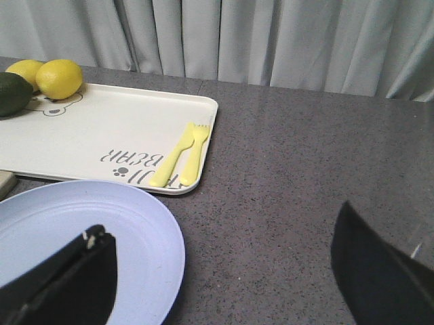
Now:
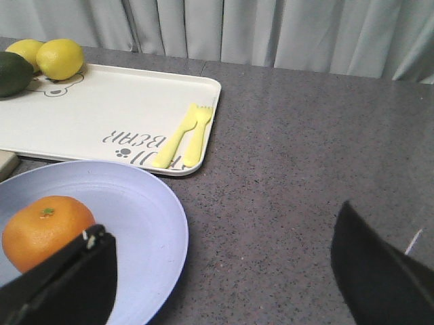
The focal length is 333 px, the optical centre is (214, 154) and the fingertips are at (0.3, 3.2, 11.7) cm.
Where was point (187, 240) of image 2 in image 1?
[184, 260]
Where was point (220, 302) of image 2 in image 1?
[217, 323]
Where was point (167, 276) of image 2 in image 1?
[164, 297]
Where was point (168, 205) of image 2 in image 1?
[164, 224]
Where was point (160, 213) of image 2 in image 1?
[157, 233]
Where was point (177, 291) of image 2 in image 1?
[173, 313]
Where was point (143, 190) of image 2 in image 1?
[139, 210]
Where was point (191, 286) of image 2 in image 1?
[188, 307]
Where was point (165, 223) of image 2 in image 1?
[161, 243]
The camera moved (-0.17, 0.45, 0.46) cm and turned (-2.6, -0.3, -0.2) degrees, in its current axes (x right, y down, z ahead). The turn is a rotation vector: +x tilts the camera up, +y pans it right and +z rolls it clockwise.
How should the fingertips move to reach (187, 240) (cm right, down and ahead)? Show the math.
In image 1: (184, 260)
Lens distortion: small
With the camera's turn undone = (184, 260) rotated by (2.6, 0.3, 0.2) degrees = (186, 243)
Shift in y = 243 - 240 = 3 px, too small to triangulate
Estimated depth: about 30.6 cm
Right of the camera = (x - centre x) * depth / focal length = (187 - 214) * 30.6 / 333 = -2.5 cm
Down from the camera = (y - centre y) * depth / focal length = (240 - 154) * 30.6 / 333 = 7.9 cm
Offset = (right, down, depth) - fingertips = (-2.5, 7.9, 30.6) - (0.3, 3.2, 11.7) = (-2.8, 4.7, 18.9) cm
Would the fingertips close on that exact spot? no
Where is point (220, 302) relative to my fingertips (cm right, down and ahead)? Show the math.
In image 1: (217, 323)
Lens distortion: small
With the camera's turn undone = (217, 323) rotated by (2.6, 0.3, 0.2) degrees = (218, 304)
Shift in x = 218 - 220 = -2 px, too small to triangulate
Estimated depth: about 29.8 cm
Right of the camera = (x - centre x) * depth / focal length = (220 - 214) * 29.8 / 333 = 0.5 cm
Down from the camera = (y - centre y) * depth / focal length = (302 - 154) * 29.8 / 333 = 13.2 cm
Offset = (right, down, depth) - fingertips = (0.5, 13.2, 29.8) - (0.3, 3.2, 11.7) = (0.2, 10.0, 18.1) cm
Would the fingertips close on that exact spot? no
